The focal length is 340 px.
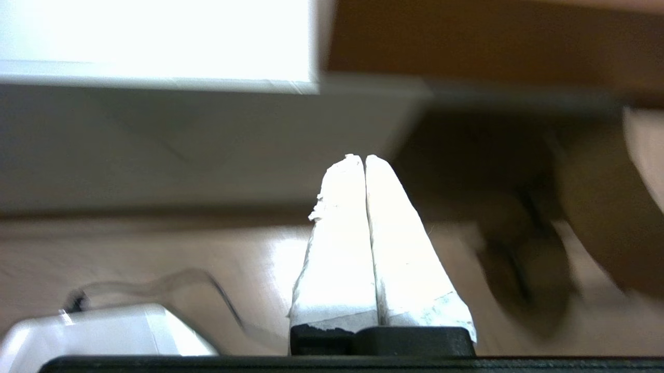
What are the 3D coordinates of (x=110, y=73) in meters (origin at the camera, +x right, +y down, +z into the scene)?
(-0.260, -0.132, 0.388)

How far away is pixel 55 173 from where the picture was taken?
2.024 feet

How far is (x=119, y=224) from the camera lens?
889 millimetres

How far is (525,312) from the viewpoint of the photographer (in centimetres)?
100.6

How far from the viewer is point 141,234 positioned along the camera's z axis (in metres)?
0.889

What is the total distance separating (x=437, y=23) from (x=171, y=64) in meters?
0.311

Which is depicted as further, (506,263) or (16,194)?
(506,263)

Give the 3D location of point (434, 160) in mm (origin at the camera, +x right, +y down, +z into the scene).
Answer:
(329, -86, 1102)

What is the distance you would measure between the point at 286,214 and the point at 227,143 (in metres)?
0.431

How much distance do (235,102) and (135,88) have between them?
0.120 m

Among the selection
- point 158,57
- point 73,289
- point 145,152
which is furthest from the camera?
point 73,289

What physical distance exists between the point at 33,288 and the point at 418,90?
38.96 inches

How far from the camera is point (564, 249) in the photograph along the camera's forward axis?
1.099 m

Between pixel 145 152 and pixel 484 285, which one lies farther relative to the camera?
pixel 484 285

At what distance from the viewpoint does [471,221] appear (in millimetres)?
1055

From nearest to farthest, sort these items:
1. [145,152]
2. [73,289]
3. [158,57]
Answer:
[158,57] → [145,152] → [73,289]

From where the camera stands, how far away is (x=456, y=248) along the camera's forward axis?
3.325 feet

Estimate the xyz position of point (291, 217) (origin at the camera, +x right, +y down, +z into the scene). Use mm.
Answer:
(-122, 87, 965)

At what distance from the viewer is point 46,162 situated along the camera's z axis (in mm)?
573

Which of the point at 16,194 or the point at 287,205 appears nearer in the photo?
the point at 16,194

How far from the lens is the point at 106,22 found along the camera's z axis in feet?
1.343

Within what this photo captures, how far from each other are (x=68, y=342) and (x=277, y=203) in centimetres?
53.4

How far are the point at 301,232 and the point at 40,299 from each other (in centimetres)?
64.9
